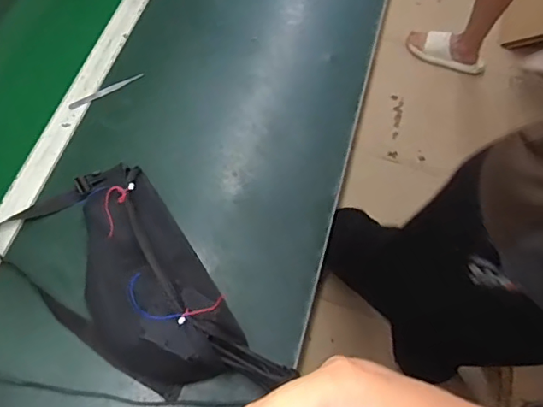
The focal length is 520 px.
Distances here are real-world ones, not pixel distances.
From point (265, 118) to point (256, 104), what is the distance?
29 millimetres

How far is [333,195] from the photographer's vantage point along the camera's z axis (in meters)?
0.793

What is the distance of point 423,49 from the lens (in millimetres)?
2028

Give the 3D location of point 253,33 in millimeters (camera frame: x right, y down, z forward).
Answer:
(-33, -300, 902)

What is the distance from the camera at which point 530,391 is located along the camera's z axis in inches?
55.86

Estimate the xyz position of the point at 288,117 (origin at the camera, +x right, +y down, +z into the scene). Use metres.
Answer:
(0.024, -0.137, 0.828)

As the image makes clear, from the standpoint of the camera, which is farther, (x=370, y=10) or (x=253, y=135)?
(x=370, y=10)

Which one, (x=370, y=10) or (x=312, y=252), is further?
(x=370, y=10)

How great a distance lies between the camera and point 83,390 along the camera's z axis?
620mm

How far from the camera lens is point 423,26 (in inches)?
85.44

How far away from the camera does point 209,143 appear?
31.22 inches

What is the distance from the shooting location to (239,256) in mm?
732

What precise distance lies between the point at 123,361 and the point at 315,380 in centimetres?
46.5

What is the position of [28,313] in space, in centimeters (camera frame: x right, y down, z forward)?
(-31.0, 14.1, 63.9)

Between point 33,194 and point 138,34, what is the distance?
337 millimetres

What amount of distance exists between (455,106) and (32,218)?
4.973 ft

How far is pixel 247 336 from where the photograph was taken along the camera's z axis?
68.1 centimetres

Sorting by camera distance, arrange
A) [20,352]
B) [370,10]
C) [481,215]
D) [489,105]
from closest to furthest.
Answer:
[20,352], [481,215], [370,10], [489,105]

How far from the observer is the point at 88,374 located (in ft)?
2.051

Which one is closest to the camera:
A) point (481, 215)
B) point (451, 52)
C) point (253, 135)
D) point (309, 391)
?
point (309, 391)

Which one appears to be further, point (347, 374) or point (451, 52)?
point (451, 52)

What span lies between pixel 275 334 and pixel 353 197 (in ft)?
3.849

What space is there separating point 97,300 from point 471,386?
3.760 feet
